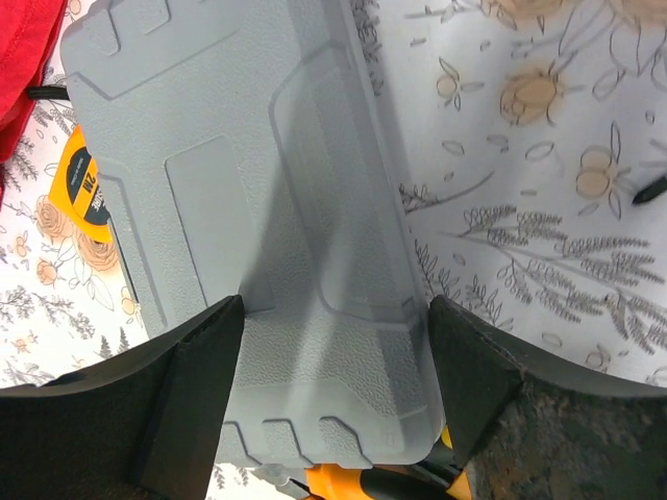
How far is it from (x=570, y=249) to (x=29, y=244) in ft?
1.025

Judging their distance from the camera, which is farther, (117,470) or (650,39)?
(650,39)

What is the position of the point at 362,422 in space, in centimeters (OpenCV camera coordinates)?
(0.9, 5.8, 14.1)

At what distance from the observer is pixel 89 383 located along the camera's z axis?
0.068 metres

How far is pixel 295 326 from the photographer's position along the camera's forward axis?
0.145 metres

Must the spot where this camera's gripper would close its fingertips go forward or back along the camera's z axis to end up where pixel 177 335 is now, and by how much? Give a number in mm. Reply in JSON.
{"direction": "back", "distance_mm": 47}

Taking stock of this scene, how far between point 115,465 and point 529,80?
16.4 cm

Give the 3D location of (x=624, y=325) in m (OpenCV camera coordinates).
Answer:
(0.106, 0.026, 0.149)

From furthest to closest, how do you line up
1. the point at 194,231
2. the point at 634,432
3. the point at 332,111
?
1. the point at 194,231
2. the point at 332,111
3. the point at 634,432

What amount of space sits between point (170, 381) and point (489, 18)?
0.157m

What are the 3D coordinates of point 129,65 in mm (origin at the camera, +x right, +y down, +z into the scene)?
(-77, -71, 151)

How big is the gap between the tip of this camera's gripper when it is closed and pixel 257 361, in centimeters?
3.7

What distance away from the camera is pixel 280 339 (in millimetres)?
148

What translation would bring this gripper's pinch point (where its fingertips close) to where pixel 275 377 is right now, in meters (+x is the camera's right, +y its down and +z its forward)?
(-0.022, 0.027, 0.002)

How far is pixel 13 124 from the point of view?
24.2 cm

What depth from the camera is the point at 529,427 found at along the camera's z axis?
70 millimetres

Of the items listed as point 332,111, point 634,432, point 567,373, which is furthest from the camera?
point 332,111

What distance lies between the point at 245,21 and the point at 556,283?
0.145 metres

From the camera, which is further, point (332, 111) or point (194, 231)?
point (194, 231)

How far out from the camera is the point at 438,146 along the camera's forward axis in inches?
6.34

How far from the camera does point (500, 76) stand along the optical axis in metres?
0.149

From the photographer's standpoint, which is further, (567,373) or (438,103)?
(438,103)

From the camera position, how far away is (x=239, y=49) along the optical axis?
135mm

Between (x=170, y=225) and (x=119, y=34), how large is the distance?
0.239ft

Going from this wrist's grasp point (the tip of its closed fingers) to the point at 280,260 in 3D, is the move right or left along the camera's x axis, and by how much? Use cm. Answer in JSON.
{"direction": "left", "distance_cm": 1.9}

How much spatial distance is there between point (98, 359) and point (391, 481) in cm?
19.9

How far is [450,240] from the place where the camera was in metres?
0.166
